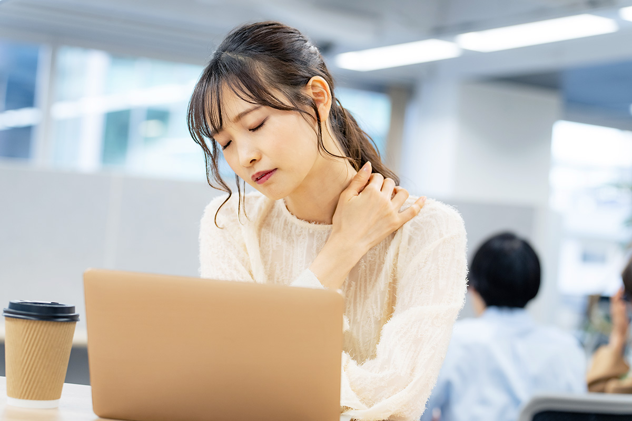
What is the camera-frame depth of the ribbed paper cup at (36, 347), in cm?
89.1
